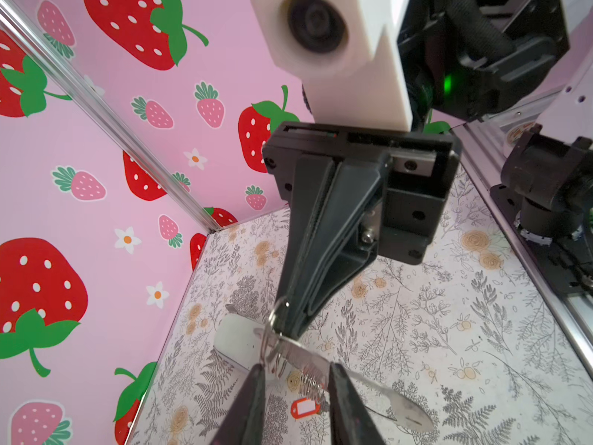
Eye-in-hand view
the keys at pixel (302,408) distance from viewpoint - 0.36m
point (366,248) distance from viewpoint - 0.14m
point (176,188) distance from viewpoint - 0.76m
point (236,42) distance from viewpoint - 0.51m
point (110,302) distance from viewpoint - 0.54m
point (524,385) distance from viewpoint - 0.27m
